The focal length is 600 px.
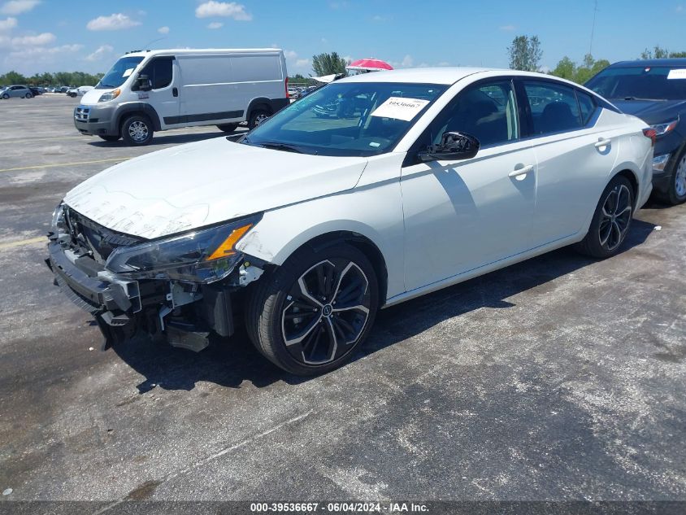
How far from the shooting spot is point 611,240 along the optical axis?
5409 millimetres

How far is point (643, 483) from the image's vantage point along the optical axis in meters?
2.58

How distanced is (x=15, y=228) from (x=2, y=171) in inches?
193

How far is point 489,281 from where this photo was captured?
198 inches

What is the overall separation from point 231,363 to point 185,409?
531mm

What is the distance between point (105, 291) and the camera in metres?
2.96

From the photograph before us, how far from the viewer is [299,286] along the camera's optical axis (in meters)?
3.23

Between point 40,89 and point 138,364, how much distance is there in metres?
79.1

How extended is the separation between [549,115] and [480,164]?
106 cm

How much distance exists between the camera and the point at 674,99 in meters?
7.46

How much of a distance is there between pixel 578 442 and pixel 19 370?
10.5 ft

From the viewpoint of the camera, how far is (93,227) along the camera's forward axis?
11.0 feet

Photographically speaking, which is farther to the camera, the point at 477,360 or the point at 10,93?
the point at 10,93

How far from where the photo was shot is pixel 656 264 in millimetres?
5350

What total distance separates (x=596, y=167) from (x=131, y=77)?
1271 centimetres

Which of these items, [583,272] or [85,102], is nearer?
[583,272]

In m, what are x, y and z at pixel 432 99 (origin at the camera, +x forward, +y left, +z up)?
(3.97, -0.59, 1.05)

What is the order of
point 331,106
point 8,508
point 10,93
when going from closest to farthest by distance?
point 8,508 → point 331,106 → point 10,93

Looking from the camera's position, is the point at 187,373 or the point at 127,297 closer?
the point at 127,297

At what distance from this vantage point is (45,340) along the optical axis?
4029 mm

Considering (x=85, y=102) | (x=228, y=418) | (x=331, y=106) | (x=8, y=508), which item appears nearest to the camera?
(x=8, y=508)

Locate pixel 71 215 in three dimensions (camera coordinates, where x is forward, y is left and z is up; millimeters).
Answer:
(3679, 1668, 260)

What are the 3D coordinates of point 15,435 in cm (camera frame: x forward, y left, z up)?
(299, 164, -89)
